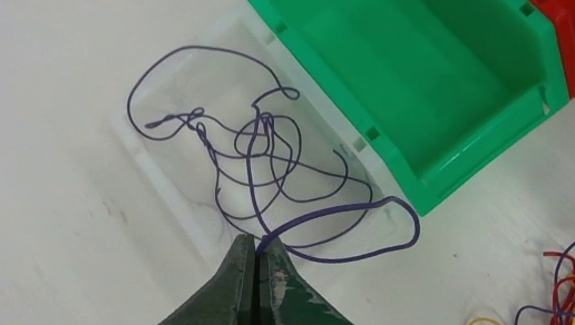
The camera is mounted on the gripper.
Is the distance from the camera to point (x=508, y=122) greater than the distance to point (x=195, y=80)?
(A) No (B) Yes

A

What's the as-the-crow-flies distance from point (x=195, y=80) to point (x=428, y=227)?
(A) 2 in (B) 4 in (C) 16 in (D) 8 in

D

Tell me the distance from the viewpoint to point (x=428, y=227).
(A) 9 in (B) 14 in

B

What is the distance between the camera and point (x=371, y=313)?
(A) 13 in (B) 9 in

A

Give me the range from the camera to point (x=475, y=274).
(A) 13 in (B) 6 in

A

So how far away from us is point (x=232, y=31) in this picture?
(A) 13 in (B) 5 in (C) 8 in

A

